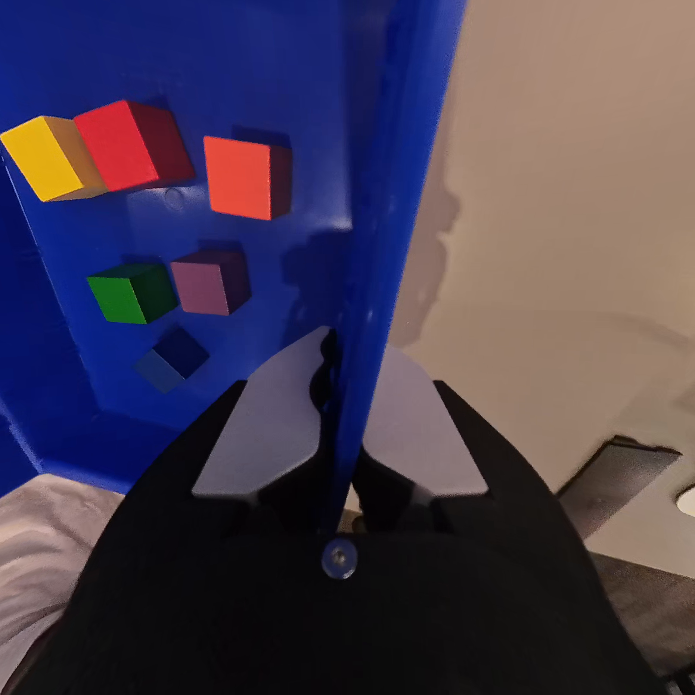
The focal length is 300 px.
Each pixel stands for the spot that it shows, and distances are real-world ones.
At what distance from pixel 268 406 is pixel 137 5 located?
15.3 cm

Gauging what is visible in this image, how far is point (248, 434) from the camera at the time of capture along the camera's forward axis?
78 mm

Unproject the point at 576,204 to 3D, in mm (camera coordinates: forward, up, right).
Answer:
(197, 93, 148)

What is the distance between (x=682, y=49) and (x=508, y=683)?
27.3cm

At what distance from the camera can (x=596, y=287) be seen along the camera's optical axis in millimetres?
222

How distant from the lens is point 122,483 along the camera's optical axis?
7.78 inches

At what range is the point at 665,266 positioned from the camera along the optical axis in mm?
208

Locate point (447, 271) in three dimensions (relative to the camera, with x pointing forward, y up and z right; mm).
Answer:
(229, 58, 76)

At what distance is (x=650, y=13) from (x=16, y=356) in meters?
0.384

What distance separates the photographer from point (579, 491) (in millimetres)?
368

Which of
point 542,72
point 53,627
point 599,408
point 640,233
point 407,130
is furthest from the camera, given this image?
point 53,627

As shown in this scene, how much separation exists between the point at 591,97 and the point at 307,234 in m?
0.179

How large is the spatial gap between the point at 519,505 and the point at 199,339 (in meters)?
0.180

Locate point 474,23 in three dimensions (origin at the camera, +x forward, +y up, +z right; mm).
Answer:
(160, 171, 67)

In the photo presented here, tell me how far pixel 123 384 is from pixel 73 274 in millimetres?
79

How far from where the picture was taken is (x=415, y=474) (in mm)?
68

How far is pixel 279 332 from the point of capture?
17.2 cm

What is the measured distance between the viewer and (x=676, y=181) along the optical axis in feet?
0.604

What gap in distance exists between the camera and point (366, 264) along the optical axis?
0.061 meters

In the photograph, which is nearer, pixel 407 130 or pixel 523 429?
pixel 407 130

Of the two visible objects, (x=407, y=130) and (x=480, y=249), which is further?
(x=480, y=249)

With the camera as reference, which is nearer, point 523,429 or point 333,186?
point 333,186

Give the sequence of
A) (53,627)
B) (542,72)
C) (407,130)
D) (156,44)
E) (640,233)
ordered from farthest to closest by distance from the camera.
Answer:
(53,627), (640,233), (542,72), (156,44), (407,130)
